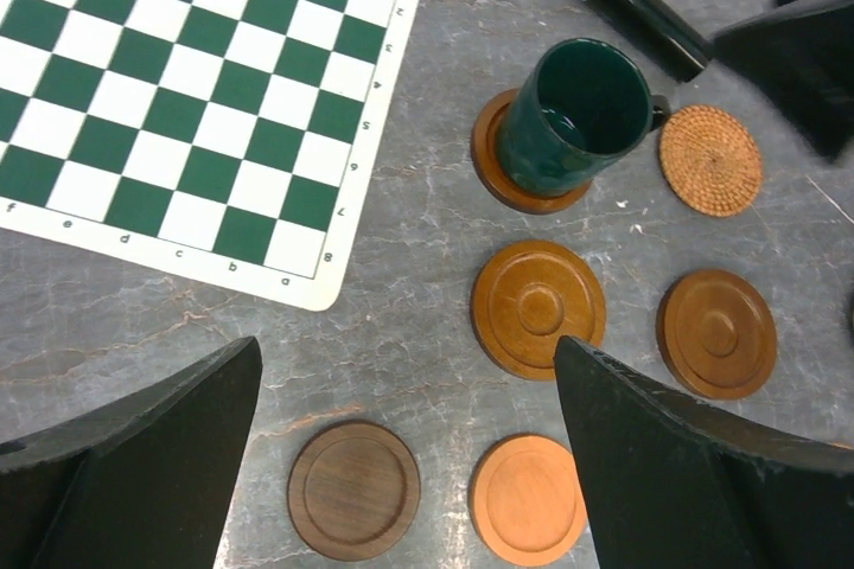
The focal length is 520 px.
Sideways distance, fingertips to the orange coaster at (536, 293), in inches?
Close to 3.9 in to the right.
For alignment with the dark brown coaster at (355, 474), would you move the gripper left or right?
Easy: left.
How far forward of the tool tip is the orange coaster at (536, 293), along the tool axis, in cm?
Still 16.8 cm.
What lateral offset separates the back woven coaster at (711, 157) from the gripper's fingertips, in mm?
273 mm to the right.
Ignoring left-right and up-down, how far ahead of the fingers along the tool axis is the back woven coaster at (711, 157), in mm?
Roughly 304 mm ahead of the tips.
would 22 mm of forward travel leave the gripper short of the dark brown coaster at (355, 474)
yes
